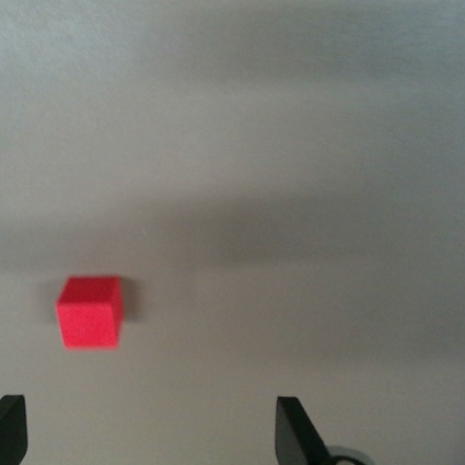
### sideways offset the red cube seen at (89, 304) vs gripper
Measure in cm. Leave out the unit. Use signs: + is right.
-4.5

### Vertically, in the tool's frame, how far is it from the tool tip's line to the red cube seen at (89, 304)? Measure in cm. Leave out the unit. Count down as positive.
-2.8

### Need depth of the red cube seen at (89, 304) from the camera. Measure in cm. Leave out the unit.
26.1

